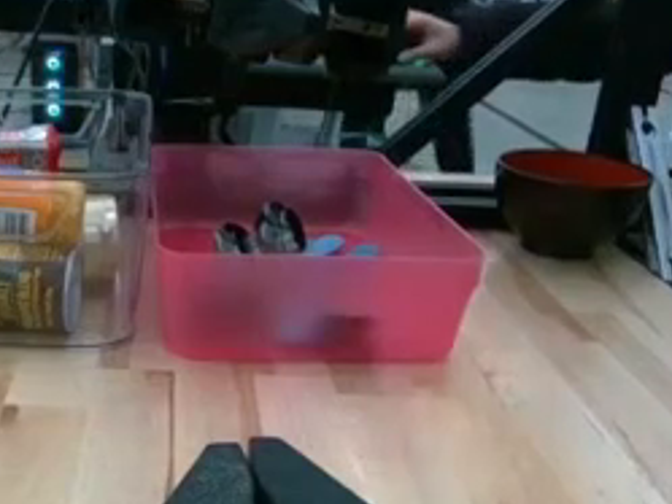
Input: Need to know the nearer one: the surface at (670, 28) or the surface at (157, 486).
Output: Going with the surface at (157, 486).
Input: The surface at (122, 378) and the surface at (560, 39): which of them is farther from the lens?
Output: It's the surface at (560, 39).
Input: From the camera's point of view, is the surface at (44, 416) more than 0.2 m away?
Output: yes
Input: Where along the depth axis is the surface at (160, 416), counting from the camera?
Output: 0.430 m, roughly.
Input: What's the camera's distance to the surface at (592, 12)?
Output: Roughly 0.770 m from the viewpoint.
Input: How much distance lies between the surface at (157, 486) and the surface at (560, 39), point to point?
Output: Around 0.539 m, point to point.
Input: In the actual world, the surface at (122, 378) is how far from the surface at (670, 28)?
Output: Estimated: 0.526 m.
